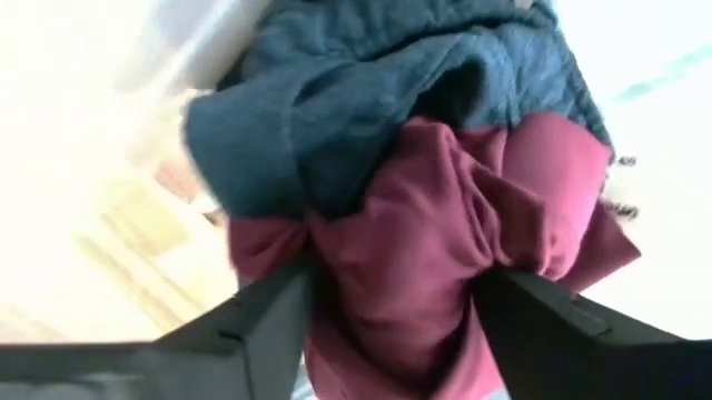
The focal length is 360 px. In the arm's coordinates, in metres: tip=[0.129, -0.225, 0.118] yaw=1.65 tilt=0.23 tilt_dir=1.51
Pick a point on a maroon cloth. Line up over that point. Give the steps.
Maroon cloth: at (445, 223)
Where the gripper would land: (396, 263)
Error right in the picture ≈ 0.007 m
Error up in the picture ≈ 0.021 m
Picture right, in the arm's axes = (cos(yaw), sin(yaw)) = (cos(1.65), sin(1.65)) = (-0.079, 0.997)
Picture up, in the arm's axes = (-sin(yaw), cos(yaw)) = (-0.997, -0.079)
Move = error right * picture right + error up * picture up = 0.007 * (-0.079, 0.997) + 0.021 * (-0.997, -0.079) = (-0.021, 0.005) m
Target = tip + move = (0.129, -0.225) + (-0.021, 0.005) = (0.108, -0.220) m
Length of the move = sqrt((-0.021)^2 + 0.005^2) = 0.022 m
Lined up before moving (within 0.02 m)? 0.022 >= 0.02, so no
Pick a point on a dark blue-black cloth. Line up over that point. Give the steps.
Dark blue-black cloth: at (335, 101)
Where the gripper would land: (396, 263)
Error right in the picture ≈ -0.015 m
Error up in the picture ≈ 0.046 m
Picture right, in the arm's axes = (cos(yaw), sin(yaw)) = (cos(1.65), sin(1.65)) = (-0.079, 0.997)
Picture up, in the arm's axes = (-sin(yaw), cos(yaw)) = (-0.997, -0.079)
Move = error right * picture right + error up * picture up = -0.015 * (-0.079, 0.997) + 0.046 * (-0.997, -0.079) = (-0.045, -0.019) m
Target = tip + move = (0.129, -0.225) + (-0.045, -0.019) = (0.084, -0.244) m
Length of the move = sqrt((-0.045)^2 + (-0.019)^2) = 0.049 m
Lined up before moving (within 0.02 m)? 0.049 >= 0.02, so no
